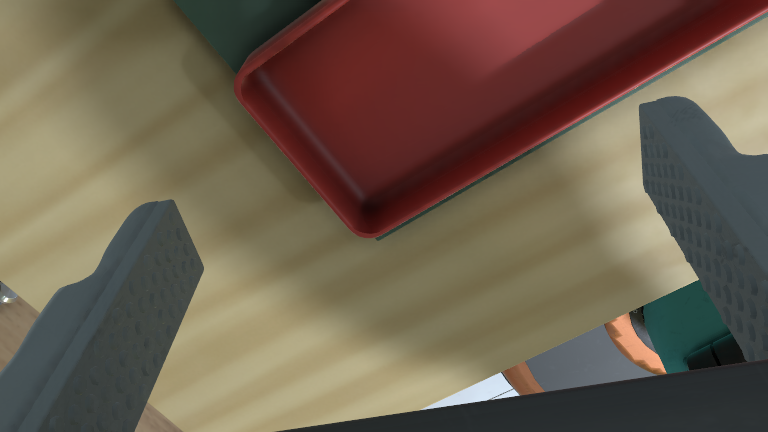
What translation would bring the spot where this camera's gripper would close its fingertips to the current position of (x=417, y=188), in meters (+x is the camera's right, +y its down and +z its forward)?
(0.010, -0.007, 0.150)

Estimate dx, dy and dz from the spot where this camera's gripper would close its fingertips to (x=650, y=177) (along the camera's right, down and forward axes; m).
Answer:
(0.050, -0.003, -0.011)

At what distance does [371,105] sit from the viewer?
289 millimetres

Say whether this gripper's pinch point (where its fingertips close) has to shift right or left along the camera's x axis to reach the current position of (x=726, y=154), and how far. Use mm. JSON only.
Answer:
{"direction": "right", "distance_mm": 52}

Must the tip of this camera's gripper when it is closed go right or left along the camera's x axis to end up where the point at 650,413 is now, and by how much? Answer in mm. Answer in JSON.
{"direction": "right", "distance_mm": 18}

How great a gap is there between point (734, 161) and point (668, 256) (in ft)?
0.808

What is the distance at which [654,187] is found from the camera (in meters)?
0.139

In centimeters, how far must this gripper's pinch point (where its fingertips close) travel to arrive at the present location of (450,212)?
18.3

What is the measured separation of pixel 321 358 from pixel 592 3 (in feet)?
0.759

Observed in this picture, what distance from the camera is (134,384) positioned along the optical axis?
4.92 inches

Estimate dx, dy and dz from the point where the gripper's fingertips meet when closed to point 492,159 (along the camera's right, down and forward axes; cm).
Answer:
(3.9, -1.7, 12.7)

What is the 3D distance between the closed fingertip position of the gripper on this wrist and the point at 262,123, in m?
0.133

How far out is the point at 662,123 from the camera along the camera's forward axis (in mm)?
130

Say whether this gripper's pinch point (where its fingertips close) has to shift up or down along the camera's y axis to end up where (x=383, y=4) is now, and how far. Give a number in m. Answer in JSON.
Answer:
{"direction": "up", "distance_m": 0.076}

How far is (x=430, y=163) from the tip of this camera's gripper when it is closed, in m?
0.151

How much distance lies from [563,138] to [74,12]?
0.710ft

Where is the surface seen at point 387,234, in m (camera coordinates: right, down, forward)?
(0.002, 0.009, 0.327)

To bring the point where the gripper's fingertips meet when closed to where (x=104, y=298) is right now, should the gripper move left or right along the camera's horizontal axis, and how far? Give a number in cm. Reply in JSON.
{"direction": "left", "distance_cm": 5.4}

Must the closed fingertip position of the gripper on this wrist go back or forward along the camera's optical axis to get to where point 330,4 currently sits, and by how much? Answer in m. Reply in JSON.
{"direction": "forward", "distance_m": 0.094}

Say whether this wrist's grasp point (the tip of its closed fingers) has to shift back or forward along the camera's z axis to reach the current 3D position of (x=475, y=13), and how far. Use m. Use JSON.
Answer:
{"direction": "forward", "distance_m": 0.115}
